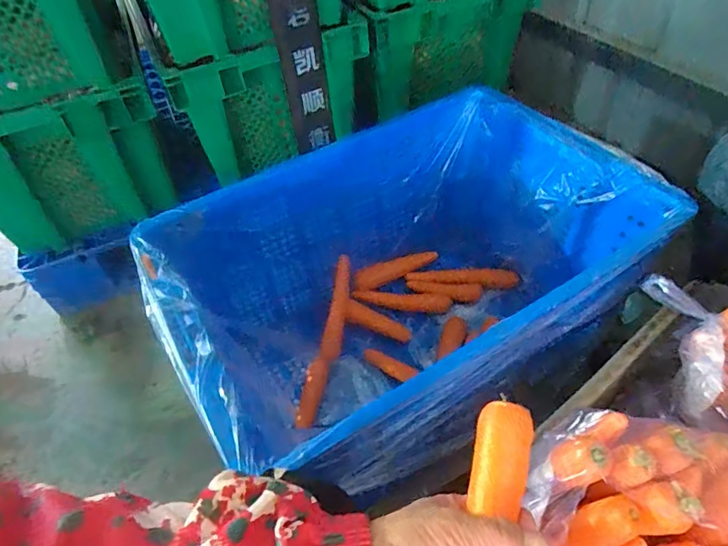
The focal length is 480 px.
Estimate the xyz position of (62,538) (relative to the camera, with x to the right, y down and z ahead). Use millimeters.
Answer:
(-144, 127, 228)

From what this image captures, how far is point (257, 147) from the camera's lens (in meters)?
1.00

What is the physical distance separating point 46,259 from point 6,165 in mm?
227

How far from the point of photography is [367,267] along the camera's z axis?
87.5cm

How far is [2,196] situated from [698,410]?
0.99 m

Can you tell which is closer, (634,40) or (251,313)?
(251,313)

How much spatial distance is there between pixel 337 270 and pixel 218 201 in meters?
0.27

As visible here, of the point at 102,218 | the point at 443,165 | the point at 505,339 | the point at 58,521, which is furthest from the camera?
the point at 102,218

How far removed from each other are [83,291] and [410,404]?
0.82m

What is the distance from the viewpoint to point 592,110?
1.13 metres

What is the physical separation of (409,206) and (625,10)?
23.38 inches

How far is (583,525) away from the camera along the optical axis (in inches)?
15.26

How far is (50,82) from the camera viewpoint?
2.263ft

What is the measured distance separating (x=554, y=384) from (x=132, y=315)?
2.712 feet

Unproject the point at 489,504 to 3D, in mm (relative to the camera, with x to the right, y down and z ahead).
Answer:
(72, 132, 271)

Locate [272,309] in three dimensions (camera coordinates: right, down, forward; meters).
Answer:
(-0.158, 0.063, 0.825)

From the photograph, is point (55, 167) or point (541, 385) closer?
point (541, 385)

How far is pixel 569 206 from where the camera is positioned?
0.66 m

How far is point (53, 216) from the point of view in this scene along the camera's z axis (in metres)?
0.86

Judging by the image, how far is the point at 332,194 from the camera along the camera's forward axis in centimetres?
72.8

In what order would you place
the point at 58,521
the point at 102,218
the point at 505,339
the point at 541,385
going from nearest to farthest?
1. the point at 58,521
2. the point at 505,339
3. the point at 541,385
4. the point at 102,218

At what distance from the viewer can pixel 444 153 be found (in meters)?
0.77
